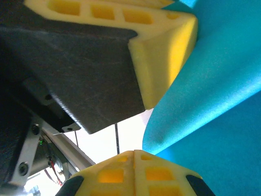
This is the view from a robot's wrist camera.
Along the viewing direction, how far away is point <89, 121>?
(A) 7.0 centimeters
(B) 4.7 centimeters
(A) 7.0 centimeters

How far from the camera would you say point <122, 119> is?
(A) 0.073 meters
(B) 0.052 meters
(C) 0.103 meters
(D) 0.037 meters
(A) 0.073 meters

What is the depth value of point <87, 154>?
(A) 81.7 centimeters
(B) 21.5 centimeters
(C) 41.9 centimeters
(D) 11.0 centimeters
(B) 21.5 centimeters

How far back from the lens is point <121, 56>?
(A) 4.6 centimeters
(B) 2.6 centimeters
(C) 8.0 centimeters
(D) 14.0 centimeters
(A) 4.6 centimeters

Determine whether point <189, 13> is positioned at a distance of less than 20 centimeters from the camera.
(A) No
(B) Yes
(B) Yes

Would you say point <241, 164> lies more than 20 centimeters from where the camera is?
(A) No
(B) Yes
(A) No

